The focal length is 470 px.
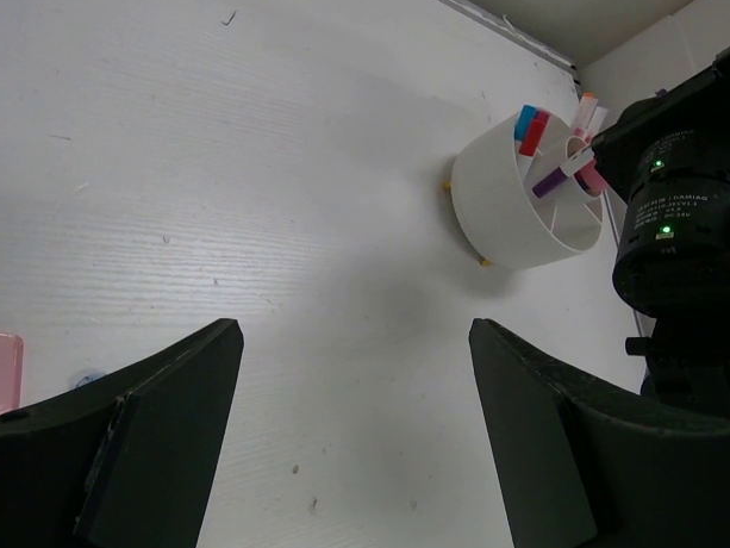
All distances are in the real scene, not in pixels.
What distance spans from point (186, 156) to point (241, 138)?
47 millimetres

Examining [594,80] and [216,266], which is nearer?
[216,266]

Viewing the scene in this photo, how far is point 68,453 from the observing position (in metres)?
0.066

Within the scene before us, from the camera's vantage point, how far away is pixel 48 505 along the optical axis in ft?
0.207

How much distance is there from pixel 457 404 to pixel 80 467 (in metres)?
0.377

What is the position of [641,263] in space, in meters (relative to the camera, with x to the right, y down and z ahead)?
(0.132, -0.005, 0.219)

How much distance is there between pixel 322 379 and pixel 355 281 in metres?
0.085

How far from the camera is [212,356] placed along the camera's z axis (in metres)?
0.124

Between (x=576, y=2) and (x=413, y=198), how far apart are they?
50.4 cm

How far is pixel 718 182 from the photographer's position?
0.710 ft

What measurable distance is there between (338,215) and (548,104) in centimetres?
45.6

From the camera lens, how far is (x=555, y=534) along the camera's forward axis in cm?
8.2

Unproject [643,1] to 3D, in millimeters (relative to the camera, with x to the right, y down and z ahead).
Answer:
(423, -413, 696)

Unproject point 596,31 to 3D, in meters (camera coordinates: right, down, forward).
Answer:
(0.378, -0.396, 0.751)

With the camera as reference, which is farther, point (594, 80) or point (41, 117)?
point (594, 80)

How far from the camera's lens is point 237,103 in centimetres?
35.9

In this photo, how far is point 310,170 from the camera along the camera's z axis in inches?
15.08

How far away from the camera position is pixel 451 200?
483 mm

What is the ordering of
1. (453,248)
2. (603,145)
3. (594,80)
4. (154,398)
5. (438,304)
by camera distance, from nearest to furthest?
(154,398), (603,145), (438,304), (453,248), (594,80)

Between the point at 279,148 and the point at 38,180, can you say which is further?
the point at 279,148

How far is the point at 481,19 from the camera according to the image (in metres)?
0.628

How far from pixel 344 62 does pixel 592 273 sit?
1.401ft

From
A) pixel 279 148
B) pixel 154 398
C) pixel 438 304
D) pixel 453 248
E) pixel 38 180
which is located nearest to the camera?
pixel 154 398
